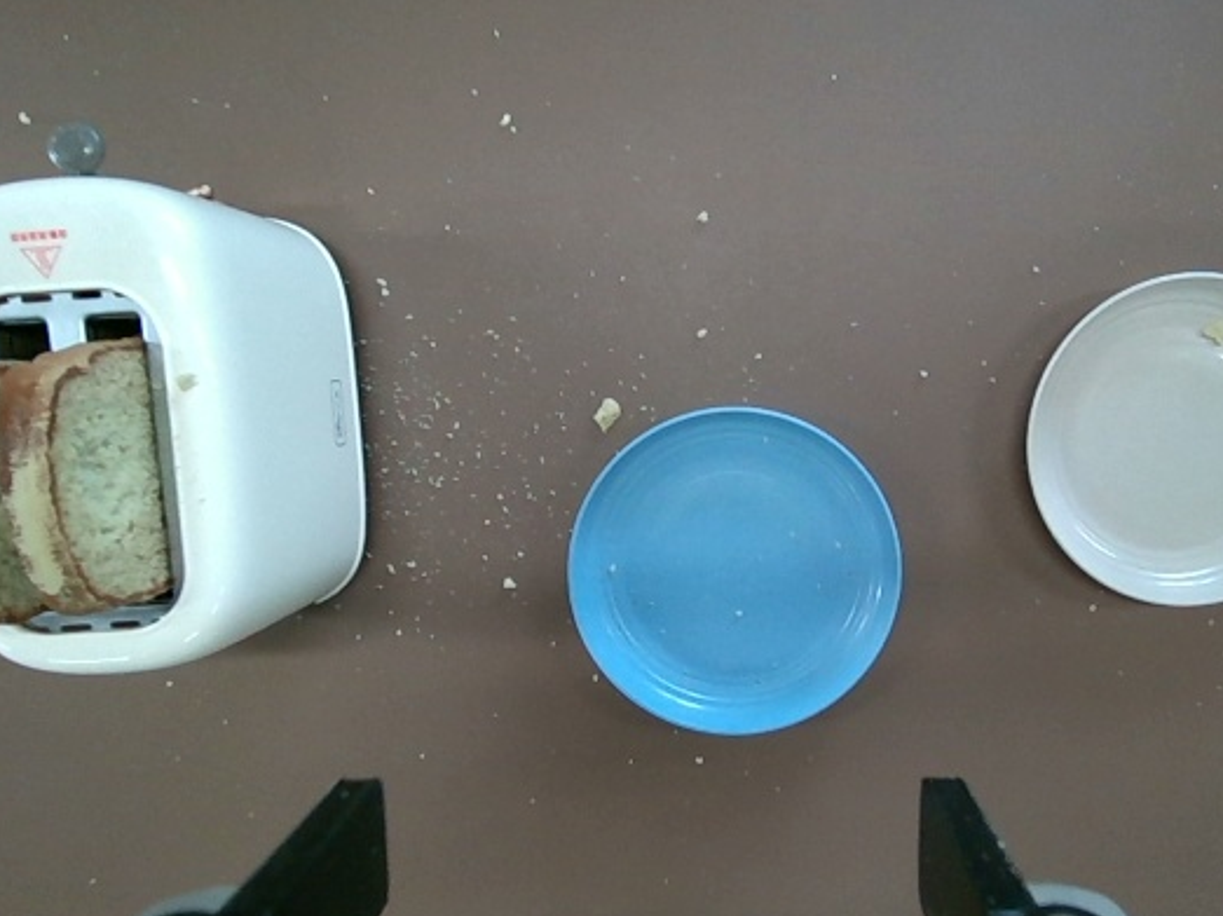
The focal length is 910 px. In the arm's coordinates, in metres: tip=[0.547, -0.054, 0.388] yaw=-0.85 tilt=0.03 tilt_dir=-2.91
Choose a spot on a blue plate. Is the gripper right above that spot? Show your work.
Blue plate: at (734, 549)
Where the gripper would land: (705, 486)
Offset right in the image ~ 0.017 m
Offset up in the image ~ -0.040 m
Image right, in the arm's axes = (cos(yaw), sin(yaw)) = (cos(-0.85), sin(-0.85)) = (0.660, -0.751)
Image up, in the arm's axes = (-sin(yaw), cos(yaw)) = (0.751, 0.660)
Move = offset right * image right + offset up * image up = 0.017 * (0.660, -0.751) + (-0.040) * (0.751, 0.660) = (-0.019, -0.039) m
Goal = tip + move = (0.547, -0.054) + (-0.019, -0.039) = (0.528, -0.093) m
Length of the move = sqrt((-0.019)**2 + (-0.039)**2) = 0.043 m
Lined up (within 0.02 m)? 0.043 >= 0.02, so no
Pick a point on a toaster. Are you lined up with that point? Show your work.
Toaster: at (66, 258)
Where the gripper would land: (705, 486)
Offset right in the image ~ -0.270 m
Offset up in the image ~ 0.125 m
Image right, in the arm's axes = (cos(yaw), sin(yaw)) = (cos(-0.85), sin(-0.85)) = (0.660, -0.751)
Image up, in the arm's axes = (-sin(yaw), cos(yaw)) = (0.751, 0.660)
Move = offset right * image right + offset up * image up = -0.270 * (0.660, -0.751) + 0.125 * (0.751, 0.660) = (-0.084, 0.285) m
Goal = tip + move = (0.547, -0.054) + (-0.084, 0.285) = (0.463, 0.231) m
Length of the move = sqrt((-0.084)**2 + 0.285**2) = 0.297 m
Lined up (within 0.02 m)? 0.297 >= 0.02, so no
